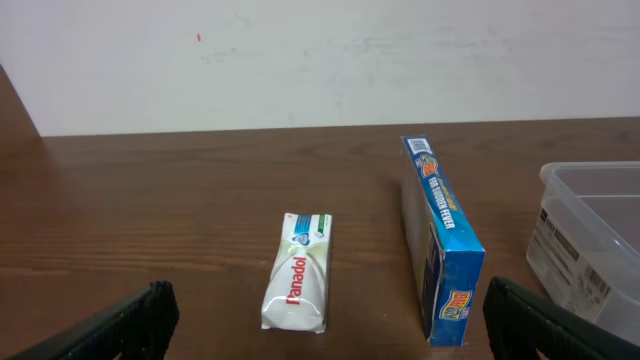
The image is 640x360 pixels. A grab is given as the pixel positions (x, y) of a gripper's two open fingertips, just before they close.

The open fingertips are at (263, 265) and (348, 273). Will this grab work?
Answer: Yes

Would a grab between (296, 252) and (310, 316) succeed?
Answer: No

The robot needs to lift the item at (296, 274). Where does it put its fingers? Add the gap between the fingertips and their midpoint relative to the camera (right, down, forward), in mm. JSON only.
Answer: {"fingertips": [[269, 270], [340, 274]], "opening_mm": 67, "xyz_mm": [-17, 86, 303]}

